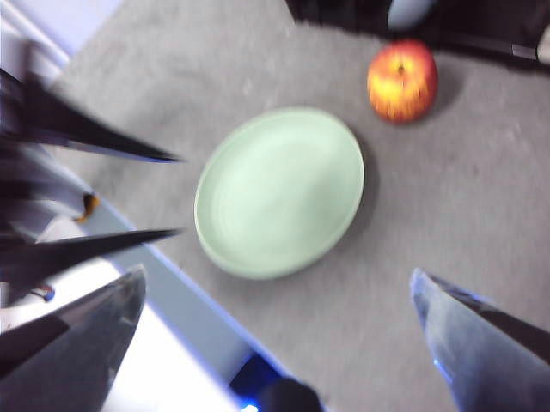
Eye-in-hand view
Input: how far away is the apple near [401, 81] from the gripper's fingertips in x, y and z? use m and camera axes x right, y down, z forward, measuring from the fingertips.
Output: (0.114, -0.144, 0.236)
